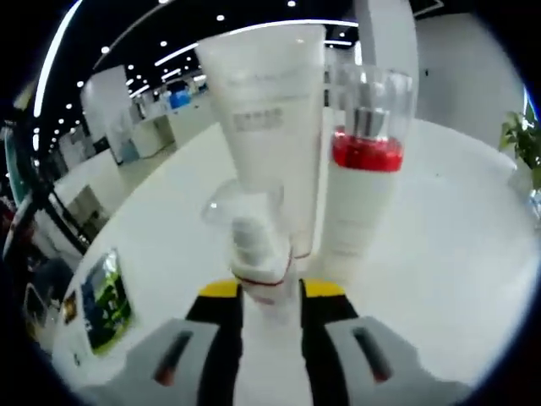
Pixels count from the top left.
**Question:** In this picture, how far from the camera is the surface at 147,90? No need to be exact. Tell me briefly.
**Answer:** 11 ft or so.

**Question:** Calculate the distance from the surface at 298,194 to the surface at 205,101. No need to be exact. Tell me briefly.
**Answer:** My estimate is 9 ft.

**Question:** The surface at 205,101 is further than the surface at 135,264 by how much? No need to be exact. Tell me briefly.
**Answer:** Just about 6 ft.

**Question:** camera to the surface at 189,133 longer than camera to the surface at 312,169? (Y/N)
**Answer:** Y

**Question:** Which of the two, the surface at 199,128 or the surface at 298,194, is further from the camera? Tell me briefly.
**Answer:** The more distant is the surface at 199,128.

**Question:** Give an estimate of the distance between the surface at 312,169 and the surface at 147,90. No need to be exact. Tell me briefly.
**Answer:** Approximately 18 ft.

